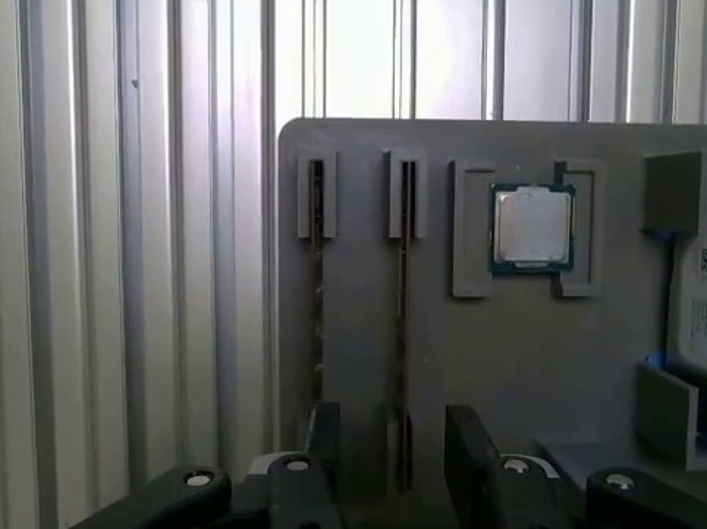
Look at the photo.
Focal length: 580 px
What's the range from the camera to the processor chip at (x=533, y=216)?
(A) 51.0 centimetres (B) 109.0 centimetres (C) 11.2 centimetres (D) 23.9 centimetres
(D)
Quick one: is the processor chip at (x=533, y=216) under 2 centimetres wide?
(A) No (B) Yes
(A)
